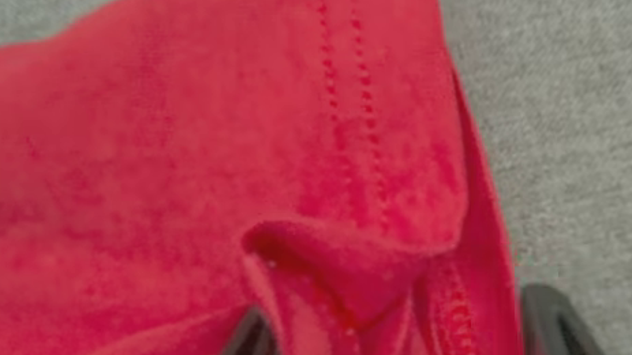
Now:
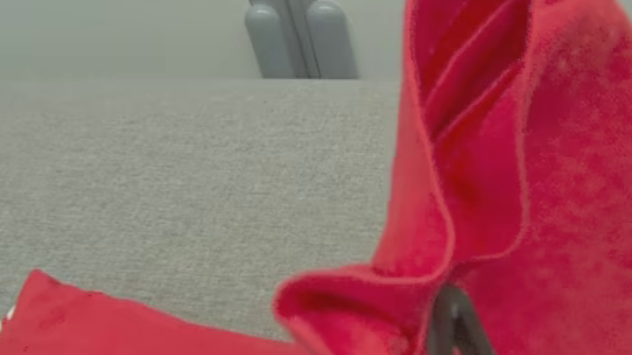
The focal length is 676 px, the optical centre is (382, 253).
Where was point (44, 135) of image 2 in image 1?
out of view
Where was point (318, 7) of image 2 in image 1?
out of view
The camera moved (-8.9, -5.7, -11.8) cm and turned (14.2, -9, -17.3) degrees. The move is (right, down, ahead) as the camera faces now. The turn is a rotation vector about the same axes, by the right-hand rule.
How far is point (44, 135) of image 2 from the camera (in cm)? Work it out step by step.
Same point in image 1: out of view, so can't triangulate
Estimated depth: about 40.0 cm
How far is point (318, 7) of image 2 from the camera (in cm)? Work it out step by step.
Same point in image 1: out of view, so can't triangulate
Estimated depth: about 69.7 cm
